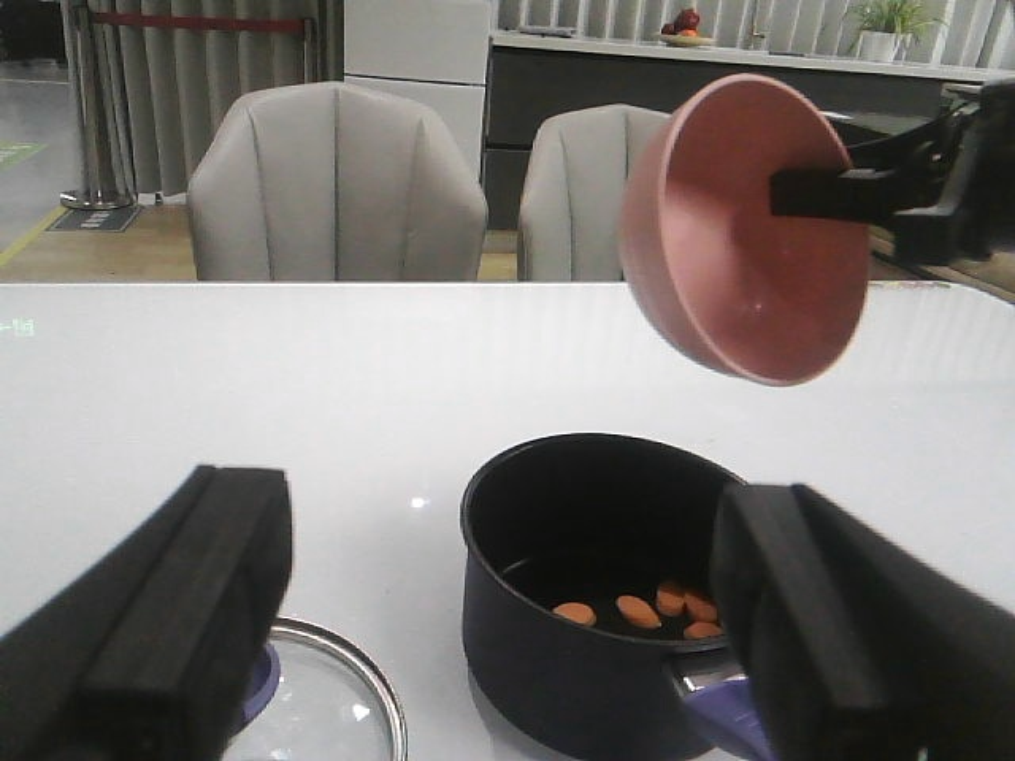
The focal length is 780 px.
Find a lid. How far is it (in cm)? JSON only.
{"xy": [325, 714], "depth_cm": 38.1}
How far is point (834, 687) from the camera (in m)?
0.077
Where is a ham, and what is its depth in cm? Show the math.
Pixel: (643, 606)
Edge pixels: (616, 601), (660, 623)
Apparent span = sqrt((660 - 616)^2 + (623 - 601)^2) = 49 px
Real span ≈ 2.7 cm
Depth = focal length * real span / apparent span = 780 * 2.7 / 49 = 43.0 cm
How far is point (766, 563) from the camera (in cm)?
9.1
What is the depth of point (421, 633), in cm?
43.1
